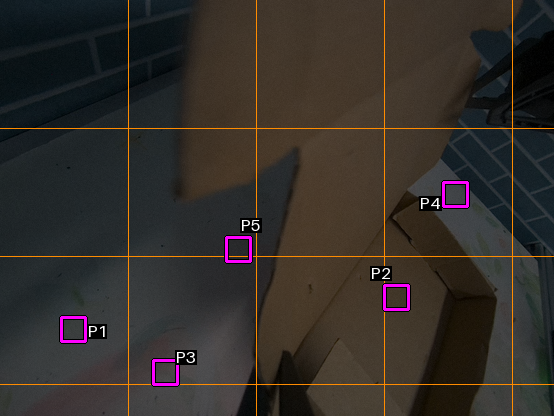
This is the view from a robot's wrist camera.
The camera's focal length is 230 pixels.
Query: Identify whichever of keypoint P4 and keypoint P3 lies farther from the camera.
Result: When keypoint P4 and keypoint P3 are compared by camera distance, the farther is keypoint P4.
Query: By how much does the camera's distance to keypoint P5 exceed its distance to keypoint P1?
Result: The depth of keypoint P5 exceeds that of keypoint P1 by 3.1 inches.
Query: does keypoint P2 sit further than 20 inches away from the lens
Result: no
